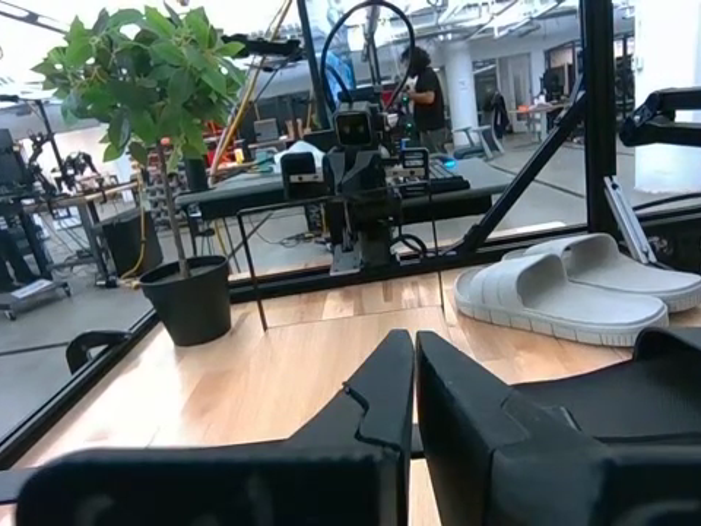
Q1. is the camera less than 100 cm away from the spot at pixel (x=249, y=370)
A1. yes

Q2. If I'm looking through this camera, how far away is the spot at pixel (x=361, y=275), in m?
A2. about 0.952 m

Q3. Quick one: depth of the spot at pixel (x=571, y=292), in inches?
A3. about 25.7 in

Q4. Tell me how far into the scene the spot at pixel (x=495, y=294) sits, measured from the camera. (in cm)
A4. about 66.8 cm

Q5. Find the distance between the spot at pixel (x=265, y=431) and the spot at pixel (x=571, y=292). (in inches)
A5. about 17.7 in

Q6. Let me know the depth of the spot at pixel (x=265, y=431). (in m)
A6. about 0.528 m

